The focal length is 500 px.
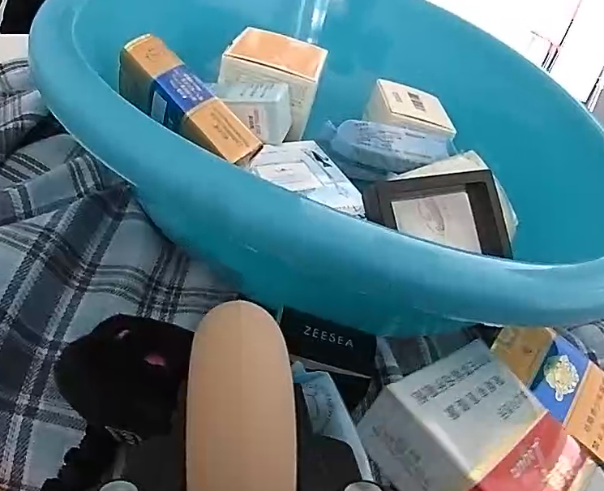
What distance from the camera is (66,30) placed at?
0.592ft

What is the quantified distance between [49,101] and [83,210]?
7.5cm

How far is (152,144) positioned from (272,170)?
5.23 inches

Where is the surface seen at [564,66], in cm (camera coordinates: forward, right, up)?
(159.7, 99.7, 66.5)

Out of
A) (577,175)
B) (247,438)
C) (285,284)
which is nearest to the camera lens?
(247,438)

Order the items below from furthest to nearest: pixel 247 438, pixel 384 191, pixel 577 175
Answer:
pixel 577 175 > pixel 384 191 > pixel 247 438

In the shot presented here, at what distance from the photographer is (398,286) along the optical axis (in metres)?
0.13

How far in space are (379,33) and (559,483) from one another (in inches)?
13.58

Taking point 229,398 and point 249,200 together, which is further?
point 249,200

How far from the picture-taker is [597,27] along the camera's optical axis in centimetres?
148.0

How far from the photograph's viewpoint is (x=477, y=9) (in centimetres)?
143.7

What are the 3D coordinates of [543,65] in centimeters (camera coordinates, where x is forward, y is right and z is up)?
(145.6, 82.2, 60.1)

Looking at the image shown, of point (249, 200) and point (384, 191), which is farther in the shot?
point (384, 191)

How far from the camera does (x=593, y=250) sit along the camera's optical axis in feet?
0.74

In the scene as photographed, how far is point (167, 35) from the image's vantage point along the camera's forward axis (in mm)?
293

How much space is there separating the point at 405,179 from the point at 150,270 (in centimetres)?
12.8

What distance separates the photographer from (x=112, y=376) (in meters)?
0.14

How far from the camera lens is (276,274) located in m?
0.17

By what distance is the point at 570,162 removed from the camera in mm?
291

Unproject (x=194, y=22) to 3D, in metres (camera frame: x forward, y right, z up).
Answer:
(0.311, -0.070, 0.153)

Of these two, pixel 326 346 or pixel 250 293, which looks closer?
pixel 326 346

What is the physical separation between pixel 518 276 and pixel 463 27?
0.973 ft

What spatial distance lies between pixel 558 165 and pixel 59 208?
0.30m
